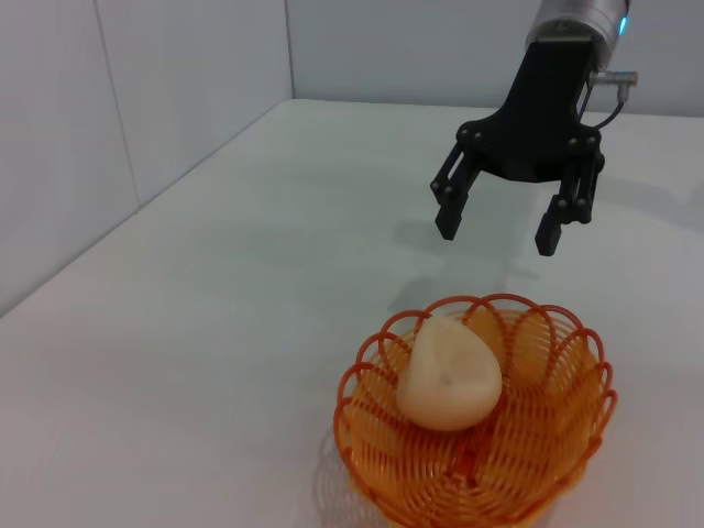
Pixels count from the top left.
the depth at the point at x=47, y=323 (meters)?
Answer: 0.491 m
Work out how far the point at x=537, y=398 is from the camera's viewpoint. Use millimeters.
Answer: 387 mm
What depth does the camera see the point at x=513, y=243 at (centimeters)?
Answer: 57.2 cm
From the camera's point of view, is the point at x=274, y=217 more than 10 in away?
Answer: yes
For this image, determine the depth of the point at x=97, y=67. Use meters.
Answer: 0.583 m
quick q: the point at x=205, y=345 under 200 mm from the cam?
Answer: no
